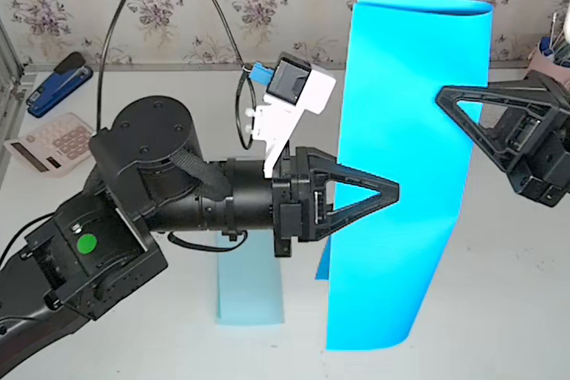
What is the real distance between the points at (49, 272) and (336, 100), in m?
0.246
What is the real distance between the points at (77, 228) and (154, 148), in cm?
10.3
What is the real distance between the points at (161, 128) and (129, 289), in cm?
13.4
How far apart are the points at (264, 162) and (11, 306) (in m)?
0.208
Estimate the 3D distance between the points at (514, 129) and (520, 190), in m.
0.046
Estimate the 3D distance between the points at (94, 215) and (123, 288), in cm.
5.9
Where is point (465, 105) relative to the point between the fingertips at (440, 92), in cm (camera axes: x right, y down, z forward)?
1.9, 1.0, 0.2
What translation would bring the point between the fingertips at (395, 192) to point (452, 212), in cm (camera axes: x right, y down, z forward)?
4.6, 1.6, -0.2
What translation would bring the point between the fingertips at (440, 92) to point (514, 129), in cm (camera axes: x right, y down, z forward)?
5.3, 2.8, -0.6
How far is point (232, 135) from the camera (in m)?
0.433
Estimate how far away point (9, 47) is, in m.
1.196
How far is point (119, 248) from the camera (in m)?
0.421
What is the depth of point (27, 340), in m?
0.407
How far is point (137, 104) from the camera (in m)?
0.407
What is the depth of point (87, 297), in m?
0.415
